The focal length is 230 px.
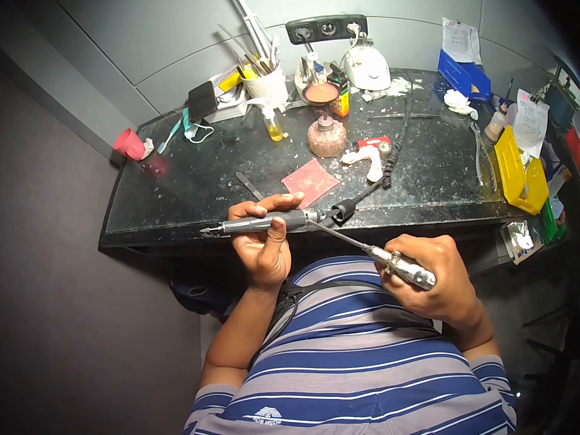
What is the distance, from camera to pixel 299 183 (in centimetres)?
42.1

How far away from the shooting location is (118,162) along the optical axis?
2.042 feet

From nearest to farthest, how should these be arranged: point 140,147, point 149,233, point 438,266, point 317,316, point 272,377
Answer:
point 438,266 < point 272,377 < point 317,316 < point 149,233 < point 140,147

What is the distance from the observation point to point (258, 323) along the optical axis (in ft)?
1.117

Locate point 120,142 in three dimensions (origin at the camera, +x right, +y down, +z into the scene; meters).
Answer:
(-0.485, -0.230, 0.493)

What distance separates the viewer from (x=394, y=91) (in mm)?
473

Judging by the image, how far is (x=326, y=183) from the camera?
1.343ft

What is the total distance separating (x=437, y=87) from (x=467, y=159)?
266 millimetres

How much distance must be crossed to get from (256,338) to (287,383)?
0.150m

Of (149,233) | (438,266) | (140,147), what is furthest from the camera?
(140,147)

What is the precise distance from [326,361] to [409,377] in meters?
0.105

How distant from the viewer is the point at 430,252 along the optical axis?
192mm

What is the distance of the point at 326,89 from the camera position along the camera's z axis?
375 millimetres

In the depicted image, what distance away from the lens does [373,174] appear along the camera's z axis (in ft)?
1.263

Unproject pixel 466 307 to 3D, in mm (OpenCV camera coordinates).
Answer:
(204, 96, 180)

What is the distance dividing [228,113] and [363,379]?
1.988ft

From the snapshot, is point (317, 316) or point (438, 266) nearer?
point (438, 266)

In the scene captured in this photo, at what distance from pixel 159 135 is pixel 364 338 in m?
0.746

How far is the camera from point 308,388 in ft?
0.643

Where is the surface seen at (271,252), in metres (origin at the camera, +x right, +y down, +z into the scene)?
(-0.023, 0.045, 0.282)

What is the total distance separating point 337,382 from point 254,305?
0.580 ft

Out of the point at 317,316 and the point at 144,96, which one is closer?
the point at 317,316

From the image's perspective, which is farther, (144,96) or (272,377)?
(144,96)
